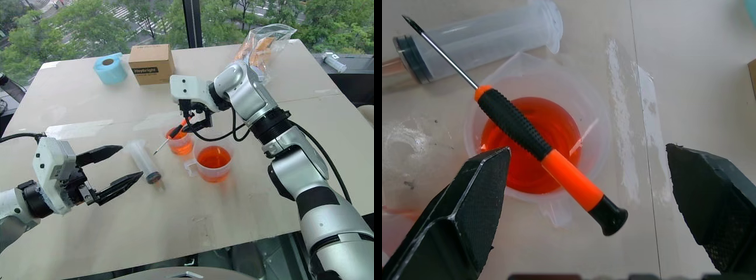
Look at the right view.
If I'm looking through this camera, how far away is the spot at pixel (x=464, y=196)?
About 0.062 metres

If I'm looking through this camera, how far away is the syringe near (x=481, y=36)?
About 0.190 metres

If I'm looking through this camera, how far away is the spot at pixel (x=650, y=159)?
About 0.220 metres

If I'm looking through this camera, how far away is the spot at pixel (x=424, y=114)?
About 0.180 metres

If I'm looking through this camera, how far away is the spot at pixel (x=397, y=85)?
About 0.180 metres

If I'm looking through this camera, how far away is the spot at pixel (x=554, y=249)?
About 0.173 metres

